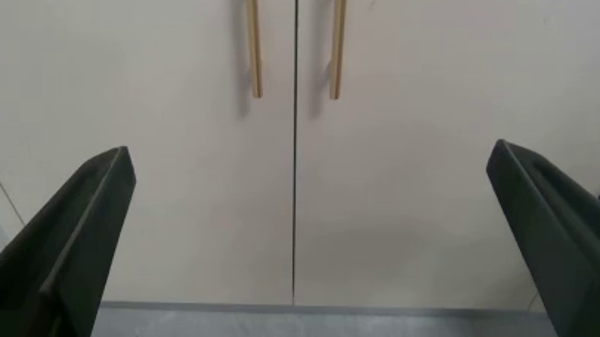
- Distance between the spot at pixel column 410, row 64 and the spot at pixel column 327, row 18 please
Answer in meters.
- ~0.101m
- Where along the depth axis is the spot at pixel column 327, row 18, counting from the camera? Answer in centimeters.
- ~46.6cm
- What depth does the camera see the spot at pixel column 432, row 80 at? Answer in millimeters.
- ~517mm
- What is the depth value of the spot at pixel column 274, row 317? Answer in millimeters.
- ~889mm
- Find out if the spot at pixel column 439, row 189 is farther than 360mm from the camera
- yes
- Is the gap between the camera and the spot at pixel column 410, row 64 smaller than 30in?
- yes
